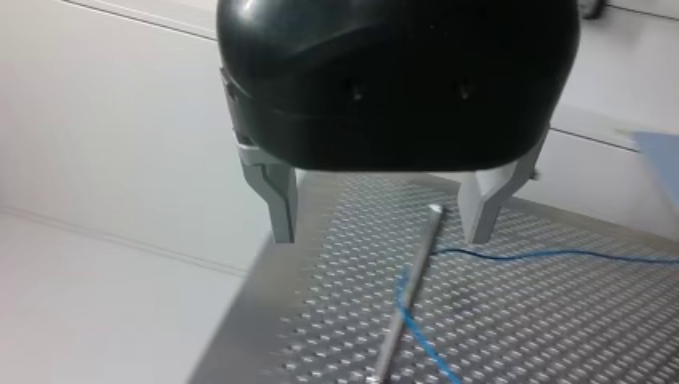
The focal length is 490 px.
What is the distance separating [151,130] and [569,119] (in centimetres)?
108.9

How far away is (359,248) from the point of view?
0.538 m

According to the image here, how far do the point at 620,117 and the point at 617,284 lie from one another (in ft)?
2.697

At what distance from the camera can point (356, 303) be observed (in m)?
0.453

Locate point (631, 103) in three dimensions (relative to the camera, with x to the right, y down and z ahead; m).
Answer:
(0.729, -0.265, 1.242)

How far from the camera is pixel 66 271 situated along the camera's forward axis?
136.0cm

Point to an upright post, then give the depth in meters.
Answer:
(409,296), 0.332 meters

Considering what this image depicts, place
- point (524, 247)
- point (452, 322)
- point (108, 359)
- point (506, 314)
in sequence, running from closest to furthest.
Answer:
point (452, 322) → point (506, 314) → point (524, 247) → point (108, 359)

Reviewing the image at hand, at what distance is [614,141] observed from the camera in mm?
1177

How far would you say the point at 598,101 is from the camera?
1251 millimetres

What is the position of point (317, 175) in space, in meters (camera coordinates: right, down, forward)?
(-0.038, -0.045, 0.687)

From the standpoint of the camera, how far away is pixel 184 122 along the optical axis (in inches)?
51.27

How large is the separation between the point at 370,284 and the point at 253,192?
94.6 centimetres

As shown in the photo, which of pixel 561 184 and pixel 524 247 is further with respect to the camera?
pixel 561 184

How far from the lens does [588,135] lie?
1179 mm

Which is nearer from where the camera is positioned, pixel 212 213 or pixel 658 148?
pixel 658 148

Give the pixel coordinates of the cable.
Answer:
(519, 256)

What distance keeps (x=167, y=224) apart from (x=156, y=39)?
538mm

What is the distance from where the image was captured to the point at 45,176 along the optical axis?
1.440 metres
